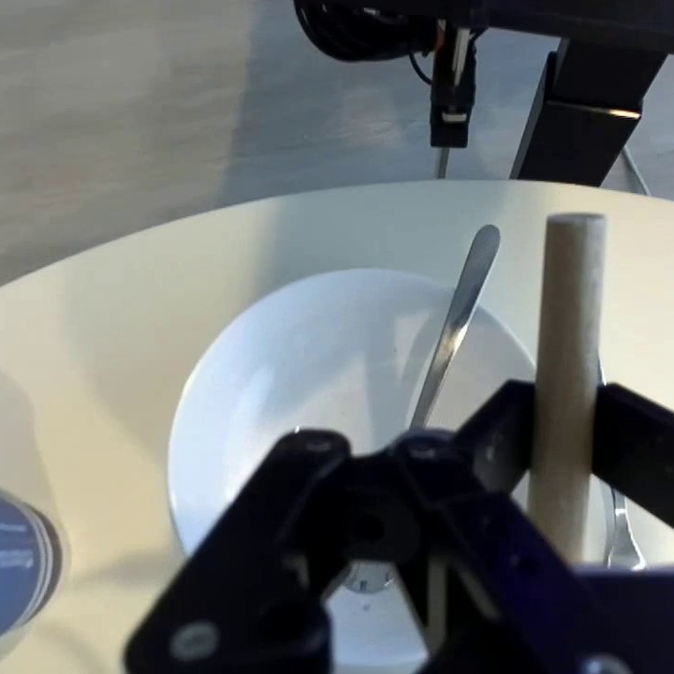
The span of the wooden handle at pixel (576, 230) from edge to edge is 1.3 cm.
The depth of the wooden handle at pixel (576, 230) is 14.3 cm.
